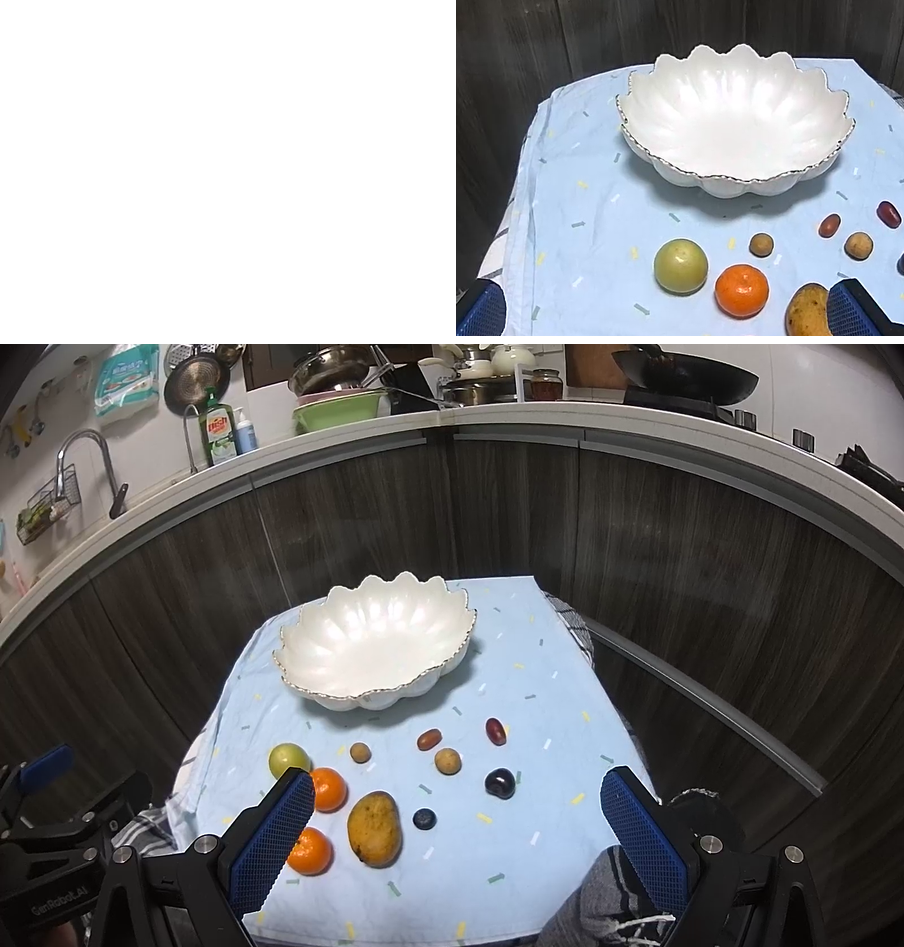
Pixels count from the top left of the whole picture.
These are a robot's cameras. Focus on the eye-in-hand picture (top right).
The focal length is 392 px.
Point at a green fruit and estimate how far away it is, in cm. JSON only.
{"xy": [681, 265], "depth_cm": 32.1}
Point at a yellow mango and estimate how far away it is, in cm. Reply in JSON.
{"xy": [809, 333], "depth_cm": 27.0}
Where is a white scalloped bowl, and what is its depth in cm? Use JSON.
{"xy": [738, 126], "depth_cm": 51.3}
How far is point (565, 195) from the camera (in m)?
0.44
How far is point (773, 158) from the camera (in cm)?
46.3
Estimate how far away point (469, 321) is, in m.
0.08
